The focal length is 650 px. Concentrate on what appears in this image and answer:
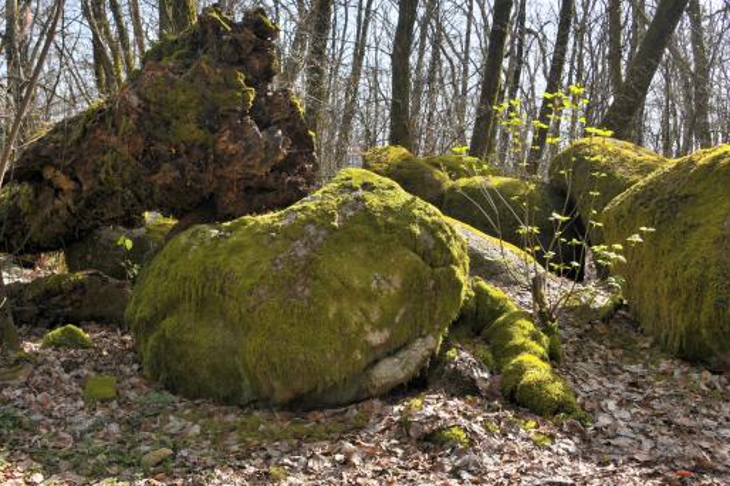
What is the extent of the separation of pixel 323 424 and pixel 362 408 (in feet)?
1.12

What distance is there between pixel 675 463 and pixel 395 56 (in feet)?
29.4

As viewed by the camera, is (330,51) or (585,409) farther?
(330,51)

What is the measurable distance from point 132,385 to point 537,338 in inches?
135

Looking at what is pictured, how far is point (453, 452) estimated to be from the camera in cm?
430

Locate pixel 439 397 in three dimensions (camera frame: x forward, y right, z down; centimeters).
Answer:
(499, 56, 117)

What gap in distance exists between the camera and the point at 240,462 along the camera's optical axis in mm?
4159

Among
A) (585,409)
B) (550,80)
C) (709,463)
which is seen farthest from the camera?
(550,80)

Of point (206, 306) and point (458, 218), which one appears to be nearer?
point (206, 306)

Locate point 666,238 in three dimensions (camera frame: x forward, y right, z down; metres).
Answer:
(6.21, 2.81, -0.05)

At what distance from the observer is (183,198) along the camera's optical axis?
20.2ft

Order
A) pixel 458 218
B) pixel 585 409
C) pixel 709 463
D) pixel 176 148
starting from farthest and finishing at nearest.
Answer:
1. pixel 458 218
2. pixel 176 148
3. pixel 585 409
4. pixel 709 463

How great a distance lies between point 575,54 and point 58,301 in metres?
20.6

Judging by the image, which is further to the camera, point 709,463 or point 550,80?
point 550,80

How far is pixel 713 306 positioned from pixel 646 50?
266 inches

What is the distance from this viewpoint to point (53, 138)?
249 inches

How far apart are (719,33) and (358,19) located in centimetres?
1287

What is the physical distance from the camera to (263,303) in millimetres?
5080

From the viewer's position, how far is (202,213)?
20.8 feet

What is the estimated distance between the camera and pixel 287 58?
11.9m

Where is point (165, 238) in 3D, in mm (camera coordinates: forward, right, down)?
(6337, -1968, -49)

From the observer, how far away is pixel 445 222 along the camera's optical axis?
5920 mm

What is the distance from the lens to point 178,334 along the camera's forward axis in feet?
17.3
